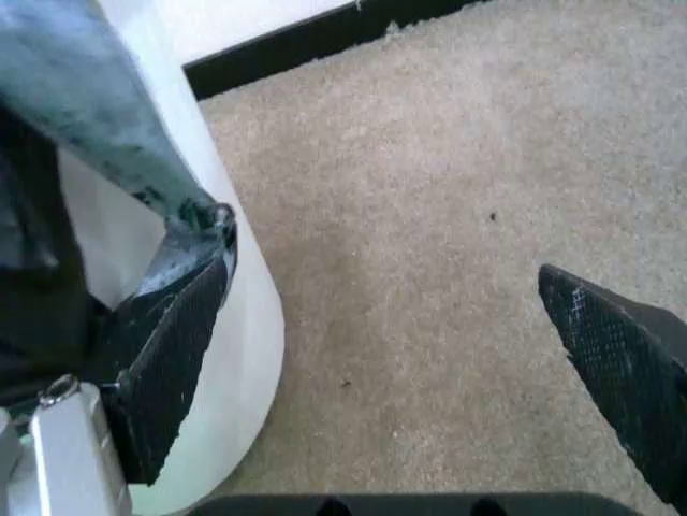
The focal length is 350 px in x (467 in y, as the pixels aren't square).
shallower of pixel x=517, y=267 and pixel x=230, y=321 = pixel x=230, y=321
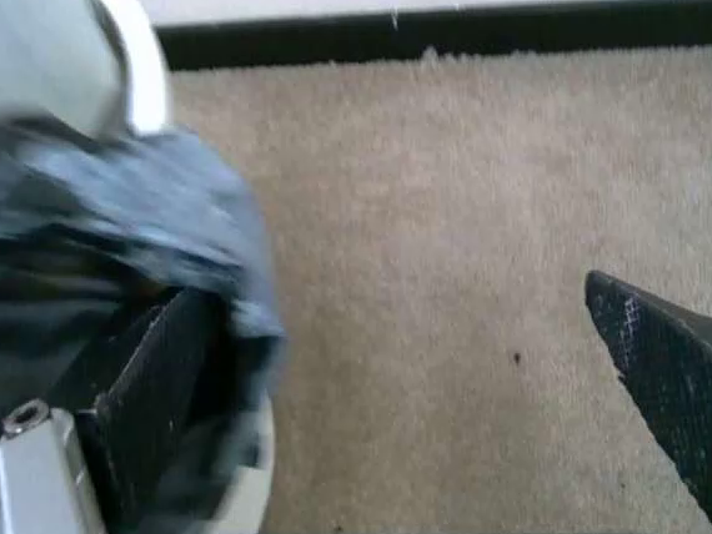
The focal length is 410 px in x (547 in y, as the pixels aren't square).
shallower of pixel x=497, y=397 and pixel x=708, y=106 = pixel x=497, y=397
